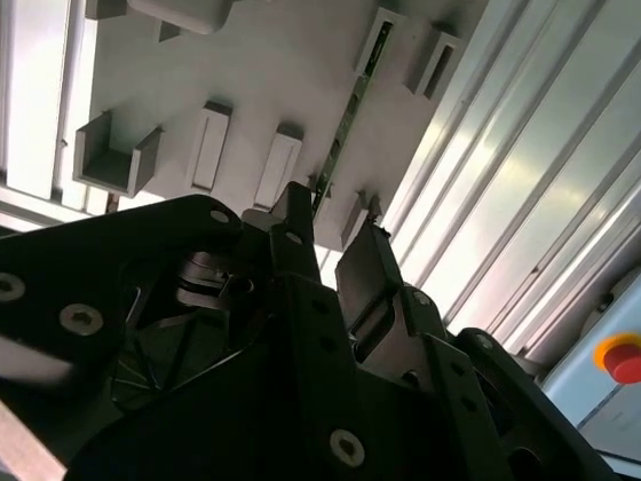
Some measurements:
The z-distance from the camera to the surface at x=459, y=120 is 0.30 meters.
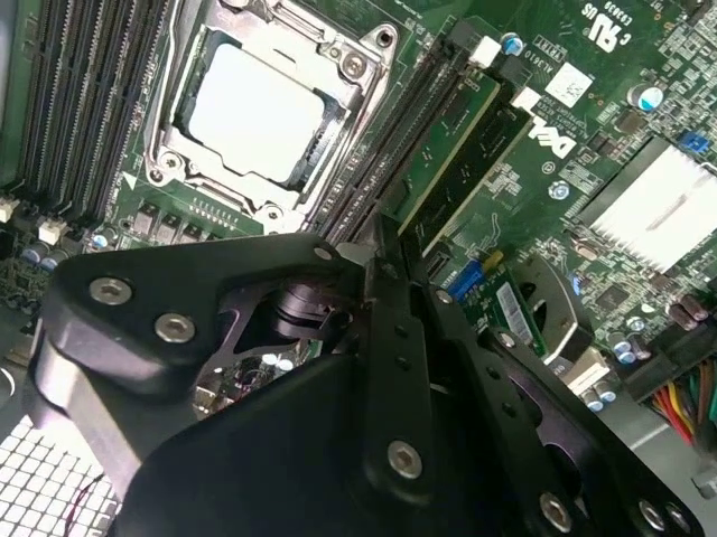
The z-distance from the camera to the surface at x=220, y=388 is 0.25 meters.
